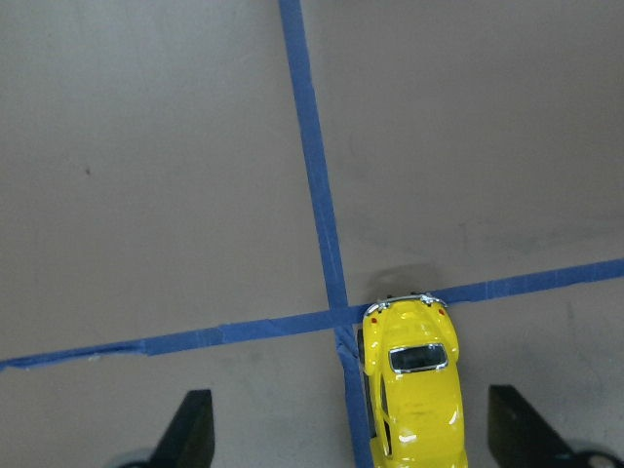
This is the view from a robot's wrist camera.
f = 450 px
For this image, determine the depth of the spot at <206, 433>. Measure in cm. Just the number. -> 13.8
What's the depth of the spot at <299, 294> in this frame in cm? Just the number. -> 23.4
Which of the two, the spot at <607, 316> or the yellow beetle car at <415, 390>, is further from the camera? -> spot at <607, 316>
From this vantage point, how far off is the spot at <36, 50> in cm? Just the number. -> 21.1
